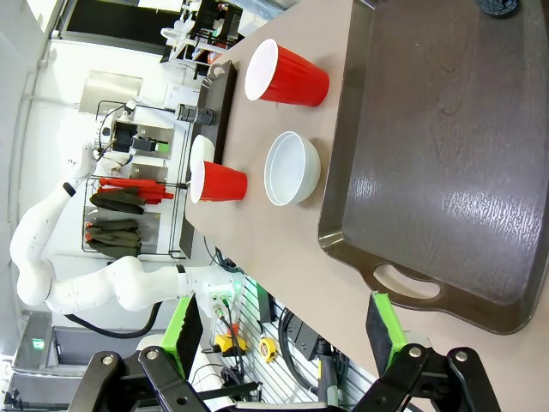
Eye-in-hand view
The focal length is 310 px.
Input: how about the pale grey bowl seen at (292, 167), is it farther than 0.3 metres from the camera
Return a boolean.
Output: True
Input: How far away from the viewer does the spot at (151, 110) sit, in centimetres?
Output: 403 centimetres.
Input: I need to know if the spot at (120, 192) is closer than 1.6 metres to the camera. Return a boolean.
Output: False
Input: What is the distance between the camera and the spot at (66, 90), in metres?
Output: 3.42 metres.
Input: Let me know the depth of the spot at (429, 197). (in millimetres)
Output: 295 millimetres.
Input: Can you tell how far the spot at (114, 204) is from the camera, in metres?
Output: 3.86 metres.
